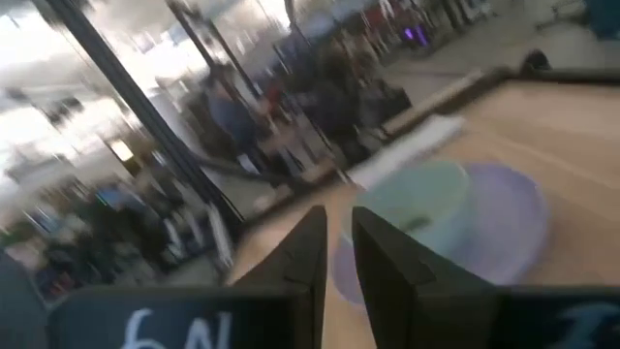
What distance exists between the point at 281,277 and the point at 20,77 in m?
4.100

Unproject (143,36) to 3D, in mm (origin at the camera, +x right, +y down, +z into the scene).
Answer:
(-1681, -1389, 3164)

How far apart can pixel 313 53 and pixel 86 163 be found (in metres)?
3.631

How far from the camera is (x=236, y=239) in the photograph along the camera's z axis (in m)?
0.800

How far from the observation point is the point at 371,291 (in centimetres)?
8.6

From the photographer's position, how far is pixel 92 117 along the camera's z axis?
3.333 meters

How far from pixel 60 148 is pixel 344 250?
3.884m

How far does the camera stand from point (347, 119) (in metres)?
0.715

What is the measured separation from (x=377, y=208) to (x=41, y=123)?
4.001m

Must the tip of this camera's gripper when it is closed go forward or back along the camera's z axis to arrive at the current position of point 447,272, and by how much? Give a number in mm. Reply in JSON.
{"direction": "back", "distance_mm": 44}

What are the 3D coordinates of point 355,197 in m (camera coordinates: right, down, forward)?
(0.089, 0.046, 0.633)

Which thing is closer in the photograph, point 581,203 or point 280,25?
point 581,203

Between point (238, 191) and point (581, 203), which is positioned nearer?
point (581, 203)

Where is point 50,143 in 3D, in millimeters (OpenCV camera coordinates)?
(-2684, -311, 3236)

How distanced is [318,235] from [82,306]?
0.183ft

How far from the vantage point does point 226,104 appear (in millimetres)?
2510

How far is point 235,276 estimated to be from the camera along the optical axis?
0.628 m

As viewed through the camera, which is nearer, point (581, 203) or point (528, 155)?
point (581, 203)

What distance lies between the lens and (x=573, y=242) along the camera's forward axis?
298mm

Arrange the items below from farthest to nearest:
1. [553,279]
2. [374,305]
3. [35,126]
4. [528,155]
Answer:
[35,126], [528,155], [553,279], [374,305]

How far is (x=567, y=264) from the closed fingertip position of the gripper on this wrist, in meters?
0.290

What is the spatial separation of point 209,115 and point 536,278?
253.5 cm

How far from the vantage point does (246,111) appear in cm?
252.4

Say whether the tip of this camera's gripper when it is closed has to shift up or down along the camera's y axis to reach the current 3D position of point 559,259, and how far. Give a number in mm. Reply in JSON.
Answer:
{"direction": "down", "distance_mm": 61}

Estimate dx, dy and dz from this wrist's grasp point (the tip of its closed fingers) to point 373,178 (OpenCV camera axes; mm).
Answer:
(117, -9, 534)

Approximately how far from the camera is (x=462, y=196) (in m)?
0.298

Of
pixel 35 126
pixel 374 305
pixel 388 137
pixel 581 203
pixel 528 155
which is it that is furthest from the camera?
pixel 35 126
